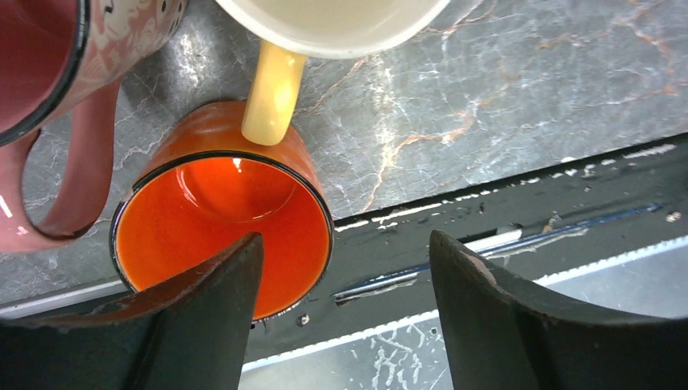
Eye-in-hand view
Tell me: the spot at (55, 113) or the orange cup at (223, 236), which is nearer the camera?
The spot at (55, 113).
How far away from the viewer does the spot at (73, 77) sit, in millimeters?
75 mm.
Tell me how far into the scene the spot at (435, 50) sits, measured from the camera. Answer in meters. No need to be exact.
0.21 m.
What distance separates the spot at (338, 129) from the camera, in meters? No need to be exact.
0.22 m.
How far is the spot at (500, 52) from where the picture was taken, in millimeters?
216 mm.
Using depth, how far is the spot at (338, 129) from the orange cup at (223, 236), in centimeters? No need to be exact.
10 cm.
